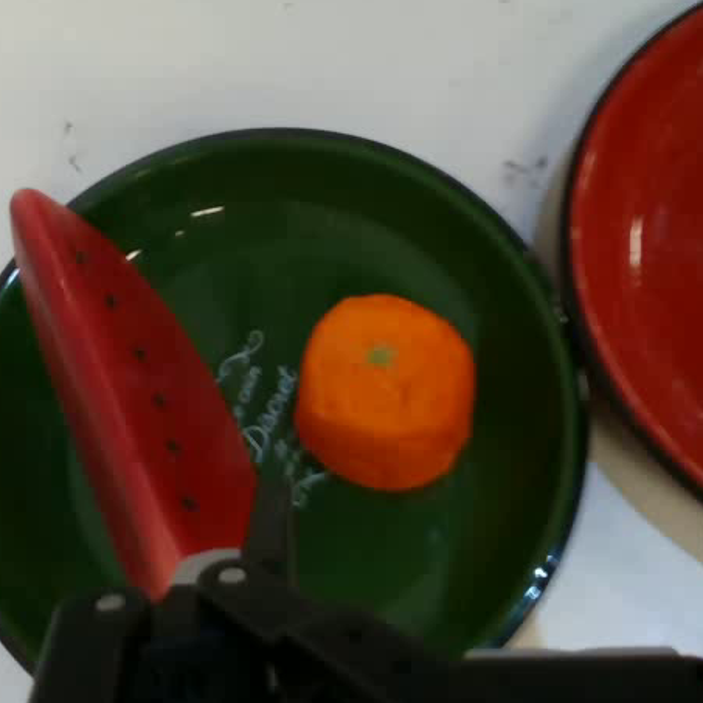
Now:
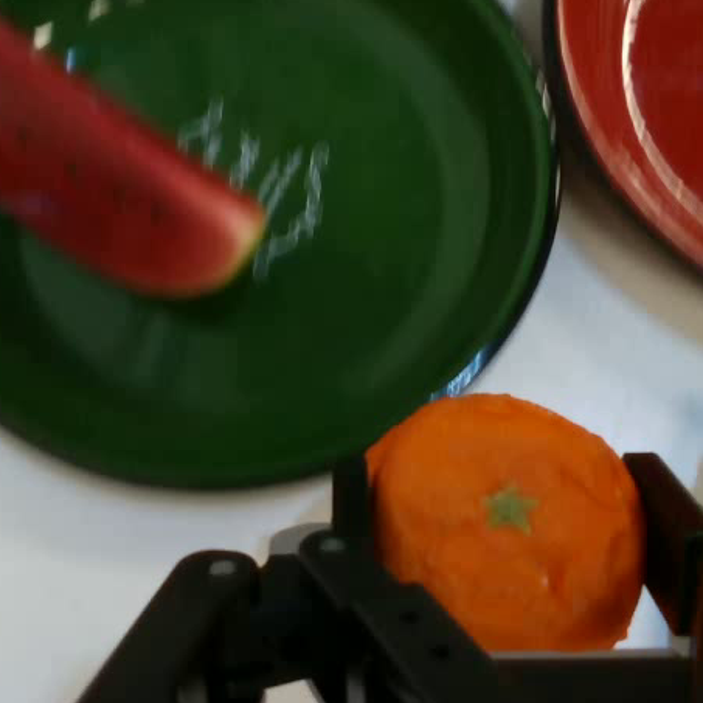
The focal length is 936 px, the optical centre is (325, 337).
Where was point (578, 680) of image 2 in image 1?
on the gripper
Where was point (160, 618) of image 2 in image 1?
on the gripper
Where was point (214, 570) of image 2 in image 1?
on the gripper
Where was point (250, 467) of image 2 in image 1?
out of view
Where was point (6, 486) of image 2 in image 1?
out of view
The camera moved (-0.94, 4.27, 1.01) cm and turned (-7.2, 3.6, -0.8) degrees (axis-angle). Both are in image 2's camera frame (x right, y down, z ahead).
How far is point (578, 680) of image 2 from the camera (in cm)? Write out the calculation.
Same point in image 1: it moves with the camera, so can't triangulate
Depth: about 10.6 cm
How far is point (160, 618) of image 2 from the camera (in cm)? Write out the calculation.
Same point in image 1: it moves with the camera, so can't triangulate
Depth: about 11.7 cm
